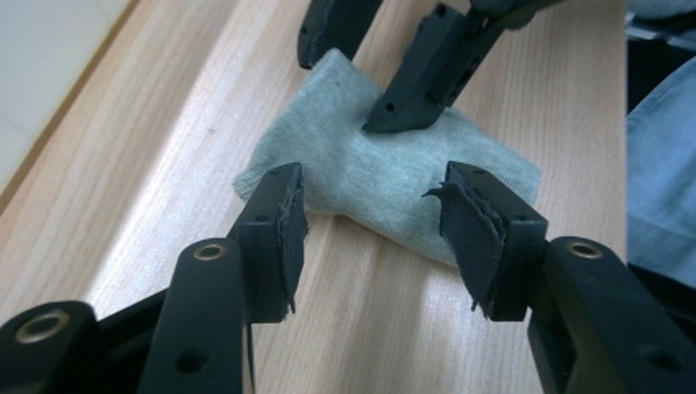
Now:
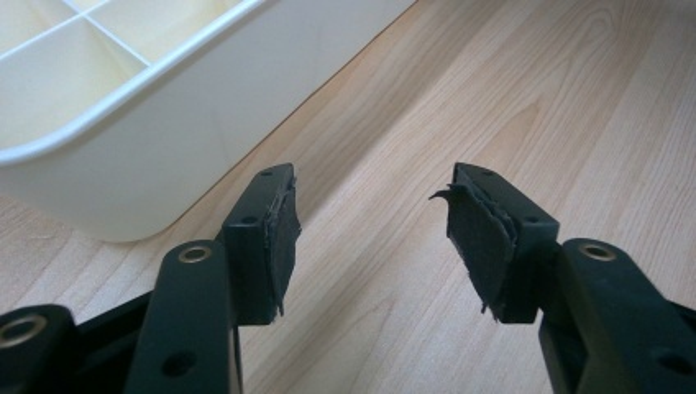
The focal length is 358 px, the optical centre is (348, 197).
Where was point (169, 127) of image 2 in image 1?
out of view
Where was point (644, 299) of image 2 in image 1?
on the gripper
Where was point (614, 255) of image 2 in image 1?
on the gripper
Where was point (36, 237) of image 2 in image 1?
out of view
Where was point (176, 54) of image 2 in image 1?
out of view
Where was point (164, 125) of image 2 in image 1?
out of view
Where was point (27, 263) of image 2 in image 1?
out of view
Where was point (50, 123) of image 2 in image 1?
out of view
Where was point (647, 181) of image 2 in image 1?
hidden
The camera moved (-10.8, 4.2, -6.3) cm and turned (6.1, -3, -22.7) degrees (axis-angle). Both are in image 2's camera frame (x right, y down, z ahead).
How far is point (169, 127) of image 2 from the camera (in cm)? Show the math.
Match in image 1: out of view, so can't triangulate
Depth: about 10.5 cm
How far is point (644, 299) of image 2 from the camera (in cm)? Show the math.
Match in image 1: it moves with the camera, so can't triangulate
Depth: about 5.8 cm
